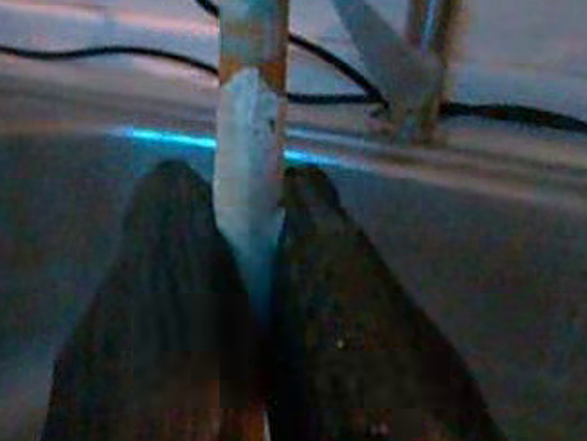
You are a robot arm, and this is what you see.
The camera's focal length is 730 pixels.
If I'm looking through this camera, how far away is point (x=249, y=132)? 0.08 m.
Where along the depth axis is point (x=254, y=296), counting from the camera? 0.08 m.
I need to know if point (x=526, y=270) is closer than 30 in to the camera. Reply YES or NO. YES.
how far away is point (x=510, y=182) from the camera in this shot 0.38 m.
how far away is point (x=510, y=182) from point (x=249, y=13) 0.32 m.
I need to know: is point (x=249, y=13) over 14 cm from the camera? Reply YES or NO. NO.
